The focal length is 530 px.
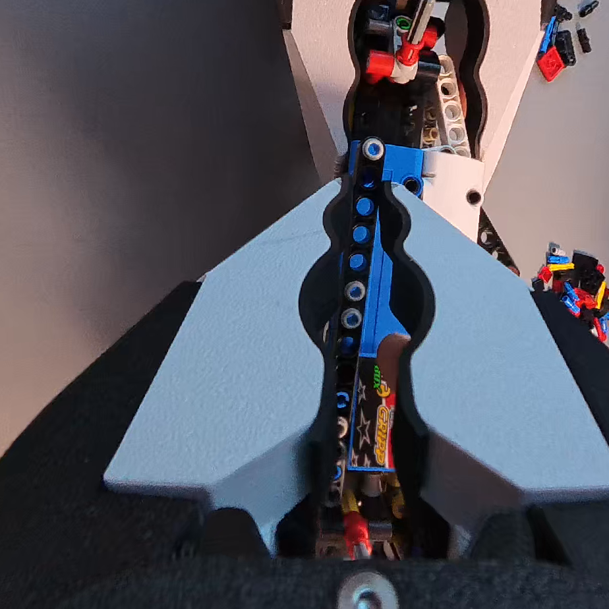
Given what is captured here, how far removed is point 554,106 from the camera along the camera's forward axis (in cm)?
31.6

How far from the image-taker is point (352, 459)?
16.8cm

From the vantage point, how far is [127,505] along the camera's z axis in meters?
0.069

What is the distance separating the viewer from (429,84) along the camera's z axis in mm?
171

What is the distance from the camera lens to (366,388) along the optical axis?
0.527ft

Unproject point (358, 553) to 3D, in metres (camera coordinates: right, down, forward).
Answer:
(0.018, 0.071, 0.166)

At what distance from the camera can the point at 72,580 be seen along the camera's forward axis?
0.207ft

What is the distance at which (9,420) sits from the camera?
0.771ft

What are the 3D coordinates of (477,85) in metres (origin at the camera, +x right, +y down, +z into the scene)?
(0.059, -0.074, 0.164)

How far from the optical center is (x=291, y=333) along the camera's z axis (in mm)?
87

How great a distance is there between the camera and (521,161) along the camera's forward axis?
314mm
